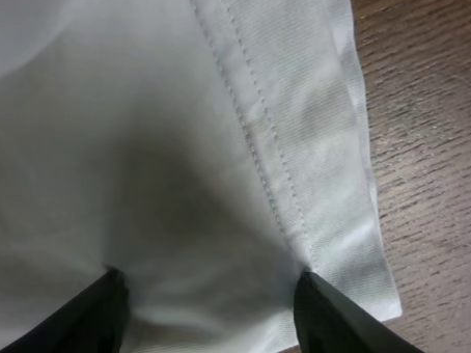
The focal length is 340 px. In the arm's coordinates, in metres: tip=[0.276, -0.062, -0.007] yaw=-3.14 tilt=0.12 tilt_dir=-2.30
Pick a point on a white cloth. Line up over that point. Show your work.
White cloth: at (123, 117)
Spot straight below the gripper: (208, 281)
Error right in the picture ~ -0.020 m
Error up in the picture ~ 0.047 m
Picture right, in the arm's axes = (cos(yaw), sin(yaw)) = (cos(-3.14), sin(-3.14)) = (-1.000, -0.002)
Picture up, in the arm's axes = (-sin(yaw), cos(yaw)) = (0.002, -1.000)
Move = error right * picture right + error up * picture up = -0.020 * (-1.000, -0.002) + 0.047 * (0.002, -1.000) = (0.020, -0.047) m
Goal = tip + move = (0.276, -0.062) + (0.020, -0.047) = (0.296, -0.109) m
Length of the move = sqrt(0.020**2 + (-0.047)**2) = 0.051 m
Lined up to begin with (within 0.02 m)? 0.051 >= 0.02, so no
